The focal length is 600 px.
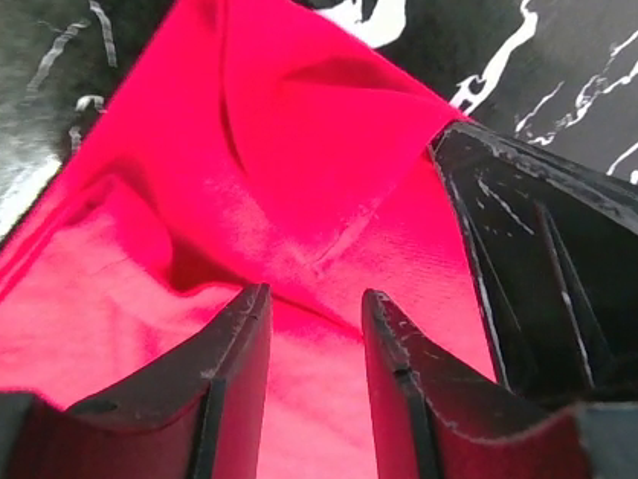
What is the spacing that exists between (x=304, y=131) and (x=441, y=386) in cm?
10.5

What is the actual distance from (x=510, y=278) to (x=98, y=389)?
0.149 meters

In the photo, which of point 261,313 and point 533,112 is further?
point 533,112

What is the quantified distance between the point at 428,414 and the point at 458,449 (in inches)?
0.75

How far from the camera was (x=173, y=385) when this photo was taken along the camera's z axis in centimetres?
8.6

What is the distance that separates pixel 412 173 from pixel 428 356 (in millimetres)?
129

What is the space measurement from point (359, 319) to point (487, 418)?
17.9 cm

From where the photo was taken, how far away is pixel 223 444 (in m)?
0.086

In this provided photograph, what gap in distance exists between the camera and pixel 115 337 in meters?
0.207

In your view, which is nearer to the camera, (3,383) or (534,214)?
(534,214)

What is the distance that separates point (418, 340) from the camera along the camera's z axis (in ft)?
0.354

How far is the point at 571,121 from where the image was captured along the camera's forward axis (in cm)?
24.2

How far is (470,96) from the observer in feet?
0.710

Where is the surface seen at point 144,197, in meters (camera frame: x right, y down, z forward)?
(-0.053, -0.013, 0.181)

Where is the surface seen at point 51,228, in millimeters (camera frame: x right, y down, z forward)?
(-80, -4, 179)

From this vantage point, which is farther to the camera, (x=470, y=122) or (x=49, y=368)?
(x=49, y=368)

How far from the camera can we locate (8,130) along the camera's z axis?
0.539ft

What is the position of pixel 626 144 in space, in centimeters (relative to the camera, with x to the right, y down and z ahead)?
(13.7, -4.3, 26.1)

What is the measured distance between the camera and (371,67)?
188 mm

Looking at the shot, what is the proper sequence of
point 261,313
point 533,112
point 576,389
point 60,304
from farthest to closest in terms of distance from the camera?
point 533,112
point 60,304
point 576,389
point 261,313

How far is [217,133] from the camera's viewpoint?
0.182 metres

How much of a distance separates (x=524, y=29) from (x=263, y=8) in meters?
0.101

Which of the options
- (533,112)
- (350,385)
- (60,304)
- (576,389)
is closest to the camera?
(576,389)
